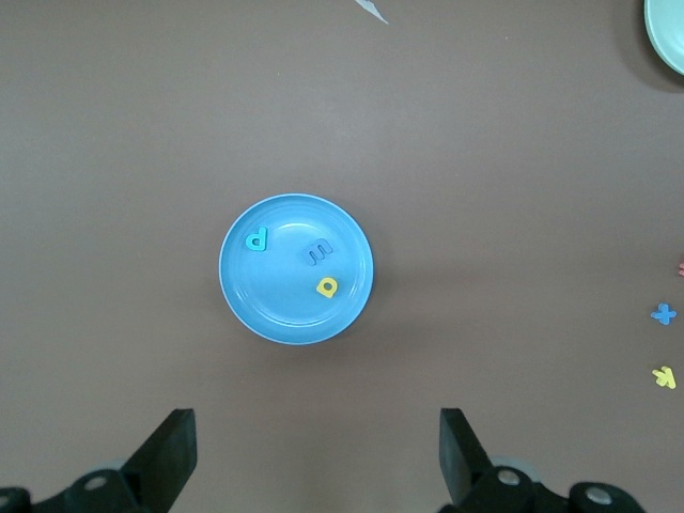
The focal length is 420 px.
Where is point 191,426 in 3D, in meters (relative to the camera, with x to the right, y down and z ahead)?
(-0.055, 0.059, 0.147)

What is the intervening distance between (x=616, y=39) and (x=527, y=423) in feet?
1.720

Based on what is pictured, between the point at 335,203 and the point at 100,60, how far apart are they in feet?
1.116

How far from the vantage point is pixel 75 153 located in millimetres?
528

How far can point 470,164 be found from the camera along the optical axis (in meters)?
0.535

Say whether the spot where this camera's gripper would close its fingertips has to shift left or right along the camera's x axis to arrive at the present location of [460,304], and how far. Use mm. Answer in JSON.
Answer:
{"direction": "right", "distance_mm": 167}

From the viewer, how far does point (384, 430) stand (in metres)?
0.595

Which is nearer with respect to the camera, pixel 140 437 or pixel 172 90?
pixel 172 90

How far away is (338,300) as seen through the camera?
554 millimetres

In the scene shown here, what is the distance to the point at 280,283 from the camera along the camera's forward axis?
1.814ft

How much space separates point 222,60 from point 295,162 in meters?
0.153

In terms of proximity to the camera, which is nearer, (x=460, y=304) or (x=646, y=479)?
(x=460, y=304)

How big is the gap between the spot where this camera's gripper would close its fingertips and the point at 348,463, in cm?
49.7

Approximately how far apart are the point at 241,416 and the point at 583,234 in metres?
0.535

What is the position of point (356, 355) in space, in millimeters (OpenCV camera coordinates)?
(15, 131, 576)

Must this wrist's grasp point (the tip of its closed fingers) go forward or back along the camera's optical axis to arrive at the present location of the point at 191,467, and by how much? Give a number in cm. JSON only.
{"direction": "back", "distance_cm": 1.9}

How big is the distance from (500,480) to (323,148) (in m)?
0.477

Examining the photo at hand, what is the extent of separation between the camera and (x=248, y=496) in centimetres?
61.1

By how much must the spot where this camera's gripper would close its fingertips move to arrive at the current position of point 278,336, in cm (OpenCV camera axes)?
(-7.8, 3.7, 38.5)

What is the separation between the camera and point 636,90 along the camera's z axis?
52.2cm

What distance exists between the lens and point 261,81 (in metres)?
0.516

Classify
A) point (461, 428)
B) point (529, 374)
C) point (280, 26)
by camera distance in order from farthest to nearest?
1. point (529, 374)
2. point (280, 26)
3. point (461, 428)

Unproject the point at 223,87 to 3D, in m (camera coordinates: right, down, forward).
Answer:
(-0.152, -0.218, 0.517)

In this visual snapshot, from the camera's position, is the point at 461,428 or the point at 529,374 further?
the point at 529,374

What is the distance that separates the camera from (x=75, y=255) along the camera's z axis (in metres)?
0.550

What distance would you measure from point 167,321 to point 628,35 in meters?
0.701

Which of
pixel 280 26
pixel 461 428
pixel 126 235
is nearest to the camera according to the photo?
pixel 461 428
